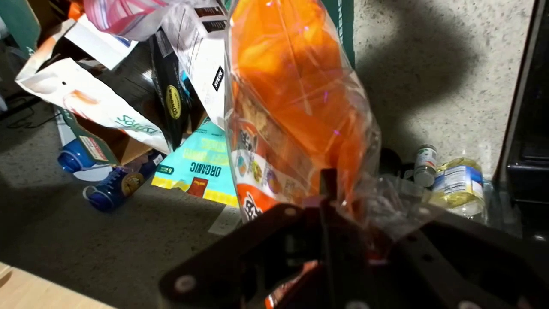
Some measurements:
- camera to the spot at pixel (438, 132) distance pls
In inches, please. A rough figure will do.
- Around 28 in.
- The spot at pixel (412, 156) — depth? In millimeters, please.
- The camera is 760 mm from the spot at pixel (412, 156).
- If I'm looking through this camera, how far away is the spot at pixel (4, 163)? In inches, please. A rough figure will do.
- Looks like 39 in.
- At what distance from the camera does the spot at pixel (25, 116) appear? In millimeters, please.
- Approximately 1019 mm.
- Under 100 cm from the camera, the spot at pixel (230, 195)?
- Yes.
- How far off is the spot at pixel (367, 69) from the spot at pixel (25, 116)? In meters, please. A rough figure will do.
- Around 1.06 m.
